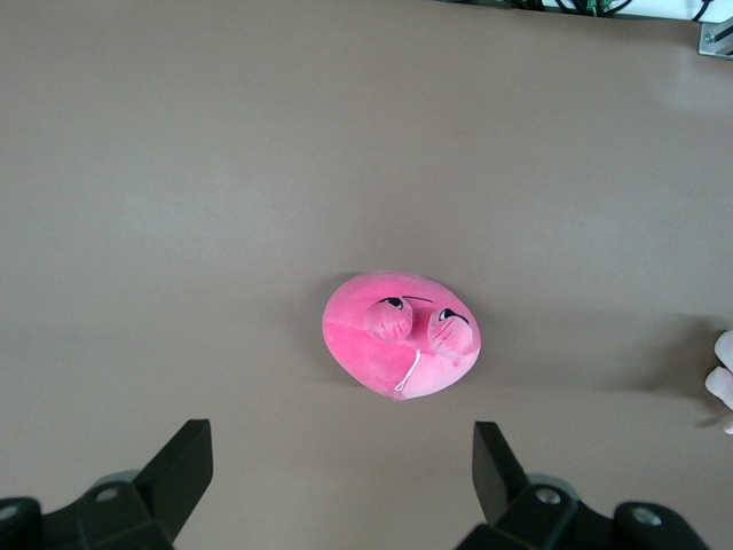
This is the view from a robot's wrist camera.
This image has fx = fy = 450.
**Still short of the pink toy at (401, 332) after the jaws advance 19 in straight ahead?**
Nope.

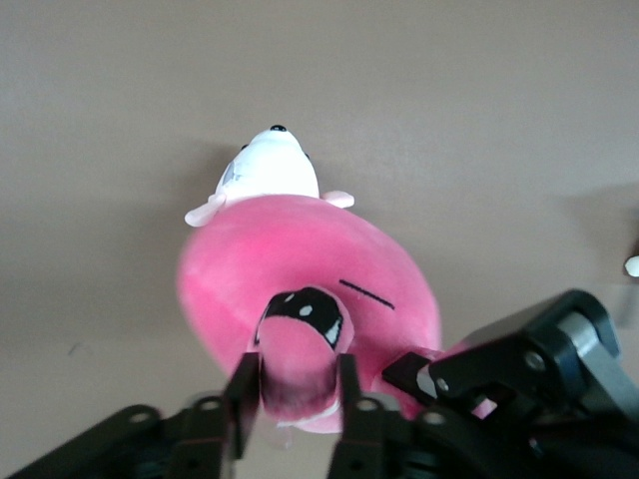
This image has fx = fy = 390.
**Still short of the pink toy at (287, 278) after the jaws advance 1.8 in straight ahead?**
Nope.

